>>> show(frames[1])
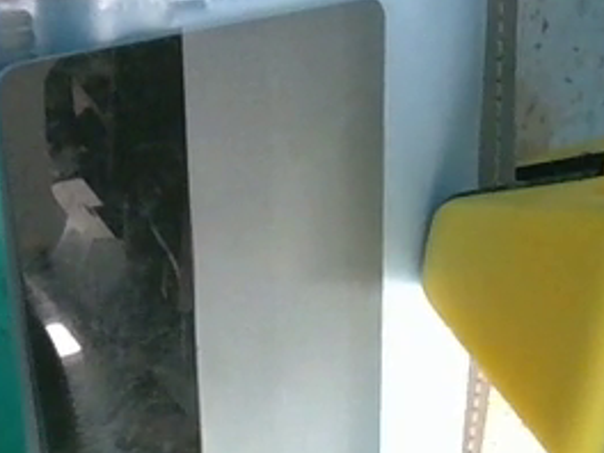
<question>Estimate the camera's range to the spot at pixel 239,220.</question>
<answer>11.6 cm.</answer>
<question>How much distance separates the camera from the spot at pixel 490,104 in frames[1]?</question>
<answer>14.6 cm.</answer>
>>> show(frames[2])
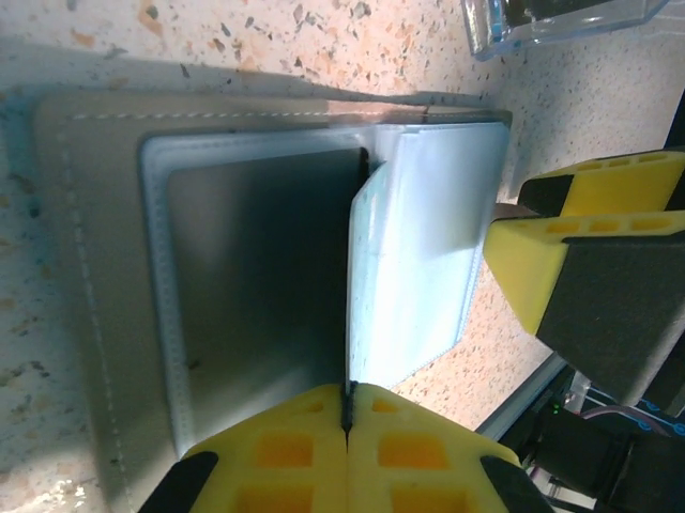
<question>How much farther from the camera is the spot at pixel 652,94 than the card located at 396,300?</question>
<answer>22.3 cm.</answer>
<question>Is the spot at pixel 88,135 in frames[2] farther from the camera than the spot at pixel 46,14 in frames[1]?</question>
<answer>No.</answer>
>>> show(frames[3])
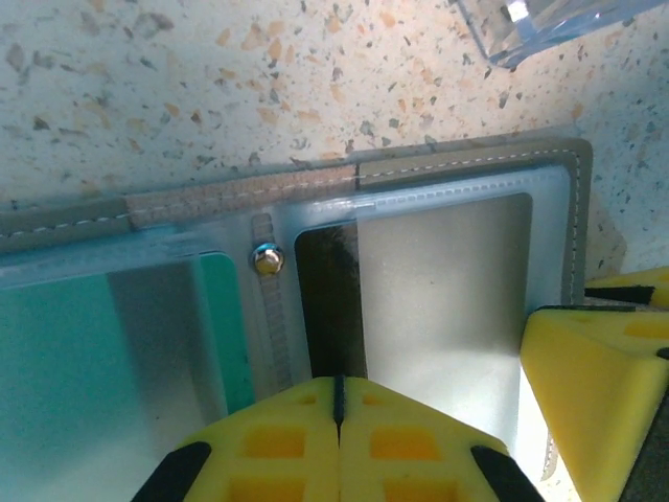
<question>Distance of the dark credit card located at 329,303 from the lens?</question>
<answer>8.7 cm.</answer>
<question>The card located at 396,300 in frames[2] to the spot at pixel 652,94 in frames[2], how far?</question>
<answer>37.5 cm.</answer>
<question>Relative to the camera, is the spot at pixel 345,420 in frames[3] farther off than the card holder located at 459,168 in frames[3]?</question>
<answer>No.</answer>
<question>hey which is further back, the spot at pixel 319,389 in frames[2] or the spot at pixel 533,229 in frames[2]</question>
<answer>The spot at pixel 533,229 in frames[2].</answer>
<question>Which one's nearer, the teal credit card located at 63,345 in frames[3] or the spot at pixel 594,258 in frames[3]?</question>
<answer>The teal credit card located at 63,345 in frames[3].</answer>
